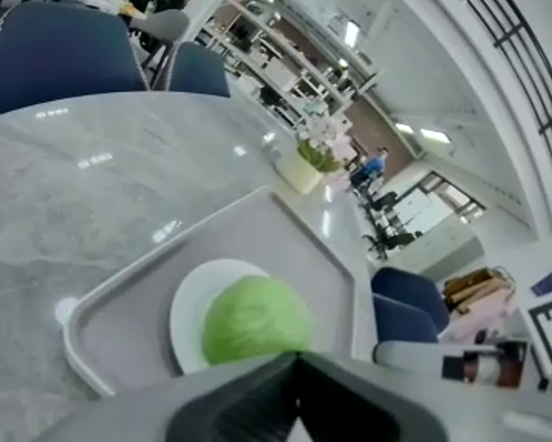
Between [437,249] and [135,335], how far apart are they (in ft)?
15.603

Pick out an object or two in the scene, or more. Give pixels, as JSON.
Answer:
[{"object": "vegetable", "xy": [252, 318]}]

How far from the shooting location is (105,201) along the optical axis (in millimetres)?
222

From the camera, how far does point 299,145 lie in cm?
57.7

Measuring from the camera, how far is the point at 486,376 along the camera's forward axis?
0.365ft

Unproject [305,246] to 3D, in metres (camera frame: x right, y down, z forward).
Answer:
(0.056, 0.048, 0.430)

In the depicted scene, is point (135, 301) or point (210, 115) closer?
point (135, 301)

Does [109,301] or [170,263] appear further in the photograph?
[170,263]

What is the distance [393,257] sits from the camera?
459.6cm

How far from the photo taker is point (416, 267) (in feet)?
12.631

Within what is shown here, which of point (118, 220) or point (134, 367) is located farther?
point (118, 220)

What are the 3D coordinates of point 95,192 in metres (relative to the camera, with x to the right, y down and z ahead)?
(-0.197, -0.034, 0.220)

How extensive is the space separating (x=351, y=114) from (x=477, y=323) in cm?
514.7

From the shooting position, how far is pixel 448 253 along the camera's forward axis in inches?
135.16

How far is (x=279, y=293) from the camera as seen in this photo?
0.626 ft

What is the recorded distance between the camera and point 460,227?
3.574 metres

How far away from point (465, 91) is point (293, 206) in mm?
3270

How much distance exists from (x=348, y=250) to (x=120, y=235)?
55.5cm
